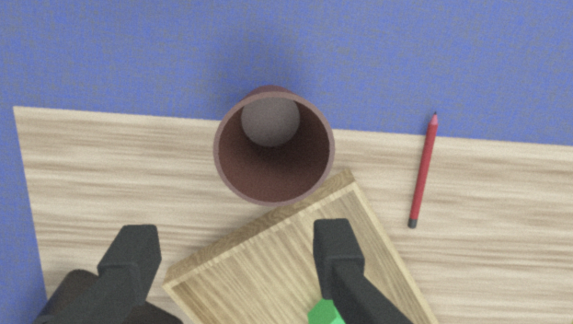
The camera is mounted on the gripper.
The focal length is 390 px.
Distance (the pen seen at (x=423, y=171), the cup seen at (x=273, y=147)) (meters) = 0.119
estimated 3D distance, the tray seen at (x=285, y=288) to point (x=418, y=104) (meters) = 0.194
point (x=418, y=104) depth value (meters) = 0.306
